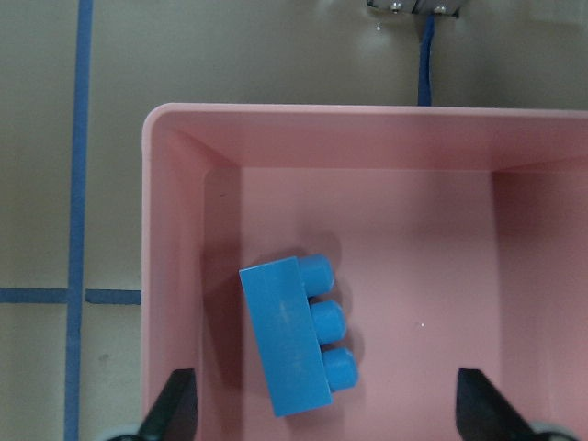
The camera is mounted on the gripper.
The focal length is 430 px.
1. How far does the camera sit from the spot at (142, 81)? (in centimeters) Digits only.
30.4
2. Less than 13 cm from the camera: is that where the spot at (469, 209) is?
No
3. Looking at this photo, what's the depth of the spot at (359, 171)? (in centimeters) Digits only.
30.3
4. Camera distance of the spot at (28, 288)? (in centimeters) Digits only.
29.9
5. Depth to the spot at (440, 182), please. (in centimeters) Digits only.
30.5
6. Along the viewing direction, how far away is the spot at (84, 399)? (in centimeters) Digits only.
29.8
7. What's the z-distance of the spot at (102, 188) from the camera? (in centimeters) Digits only.
30.2
8. Estimate how far the spot at (102, 188) lies from the spot at (142, 81) in the physical scene. (in centimeters) Digits only.
8.1
